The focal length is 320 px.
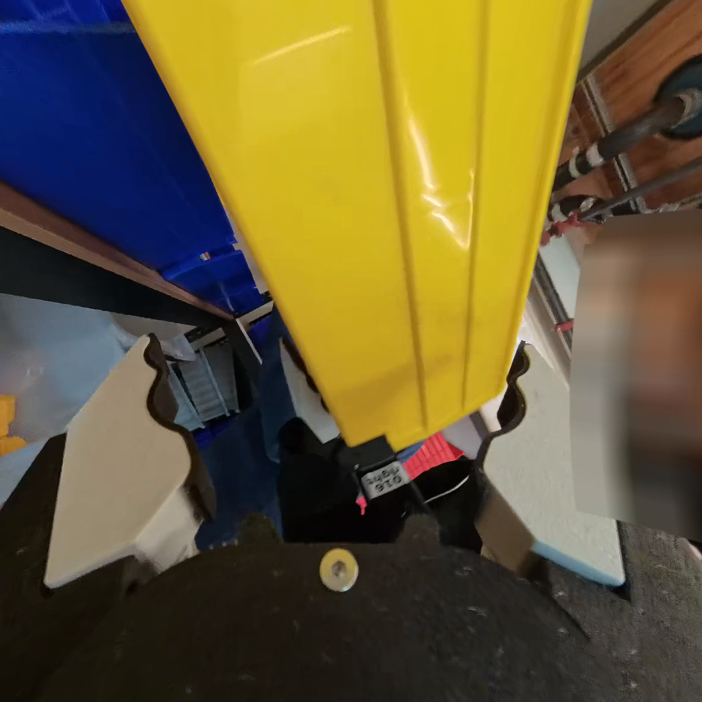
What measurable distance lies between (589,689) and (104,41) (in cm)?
19.7

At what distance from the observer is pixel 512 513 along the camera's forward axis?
0.063m

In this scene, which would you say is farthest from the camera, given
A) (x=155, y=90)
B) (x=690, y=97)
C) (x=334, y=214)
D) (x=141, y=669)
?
(x=690, y=97)

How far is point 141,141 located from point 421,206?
0.507 ft

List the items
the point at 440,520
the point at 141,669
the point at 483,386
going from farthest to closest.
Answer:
the point at 440,520 → the point at 483,386 → the point at 141,669

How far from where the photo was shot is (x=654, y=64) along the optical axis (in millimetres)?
1526

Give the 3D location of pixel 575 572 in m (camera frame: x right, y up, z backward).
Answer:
(0.038, -0.038, -0.055)

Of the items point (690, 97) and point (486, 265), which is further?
point (690, 97)

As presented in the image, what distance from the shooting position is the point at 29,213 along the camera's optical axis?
16.6cm

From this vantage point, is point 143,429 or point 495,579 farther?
point 143,429

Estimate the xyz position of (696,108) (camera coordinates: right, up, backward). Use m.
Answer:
(1.447, 1.015, -1.374)

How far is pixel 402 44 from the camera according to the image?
82mm

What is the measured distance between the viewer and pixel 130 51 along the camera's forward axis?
0.113m

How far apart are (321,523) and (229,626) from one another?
246mm

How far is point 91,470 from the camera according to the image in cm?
6.8

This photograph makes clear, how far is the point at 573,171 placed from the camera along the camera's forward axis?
163.1 cm

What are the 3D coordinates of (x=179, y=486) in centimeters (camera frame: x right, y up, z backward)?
(-3.6, -2.8, -6.5)

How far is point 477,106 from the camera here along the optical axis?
0.321 feet

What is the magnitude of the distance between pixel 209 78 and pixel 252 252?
4.3 centimetres

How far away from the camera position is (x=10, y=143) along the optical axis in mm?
137

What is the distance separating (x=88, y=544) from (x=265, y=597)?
0.036 m

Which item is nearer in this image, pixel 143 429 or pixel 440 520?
pixel 143 429

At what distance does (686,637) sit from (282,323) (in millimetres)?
236
